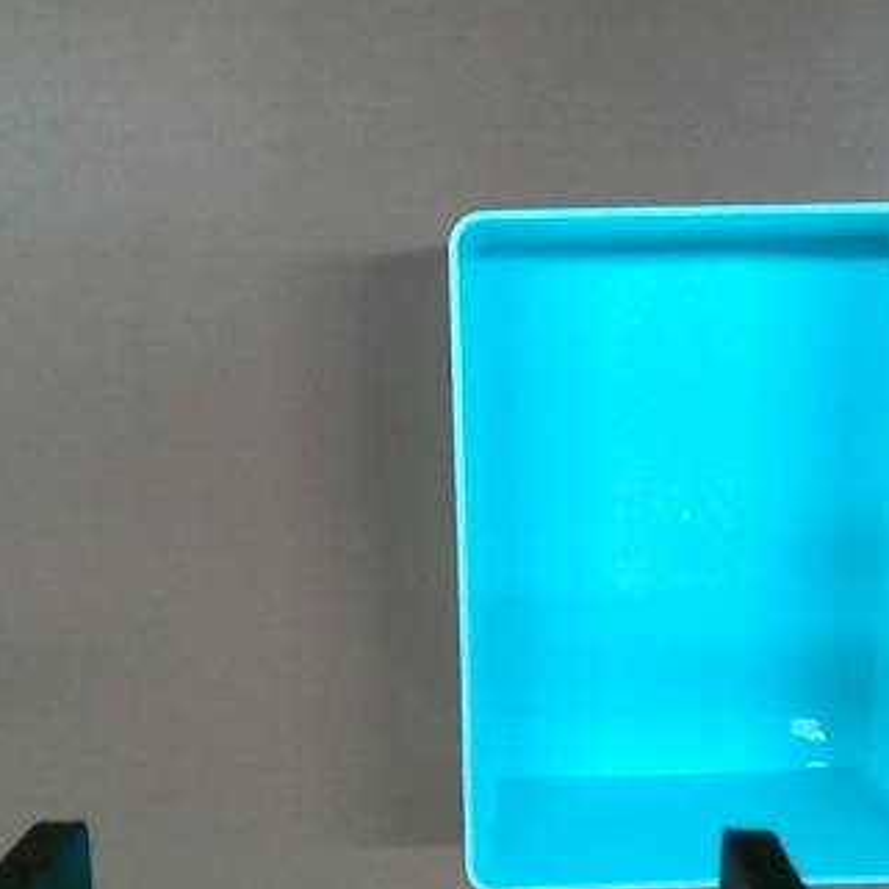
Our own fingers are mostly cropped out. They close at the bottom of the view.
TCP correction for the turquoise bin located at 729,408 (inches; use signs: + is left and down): [-6, -2]
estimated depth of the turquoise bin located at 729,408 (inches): 22
